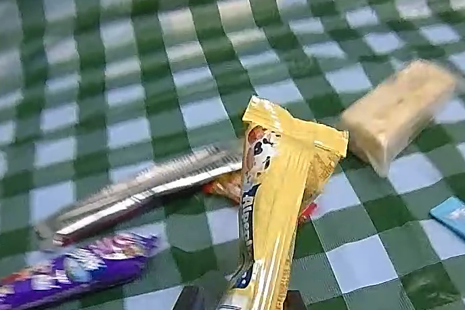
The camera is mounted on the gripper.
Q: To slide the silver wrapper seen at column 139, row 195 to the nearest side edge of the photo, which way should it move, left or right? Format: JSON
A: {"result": "left"}
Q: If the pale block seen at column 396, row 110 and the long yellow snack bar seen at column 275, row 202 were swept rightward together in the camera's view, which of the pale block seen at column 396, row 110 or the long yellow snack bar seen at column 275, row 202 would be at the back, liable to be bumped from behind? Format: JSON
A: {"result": "the long yellow snack bar"}
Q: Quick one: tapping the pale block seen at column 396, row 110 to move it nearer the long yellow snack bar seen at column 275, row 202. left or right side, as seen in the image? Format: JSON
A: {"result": "right"}
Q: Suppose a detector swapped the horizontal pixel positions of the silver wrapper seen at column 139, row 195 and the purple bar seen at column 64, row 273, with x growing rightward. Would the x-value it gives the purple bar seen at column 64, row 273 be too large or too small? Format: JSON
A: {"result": "too large"}
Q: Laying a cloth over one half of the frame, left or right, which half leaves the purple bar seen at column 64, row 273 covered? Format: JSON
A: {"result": "left"}
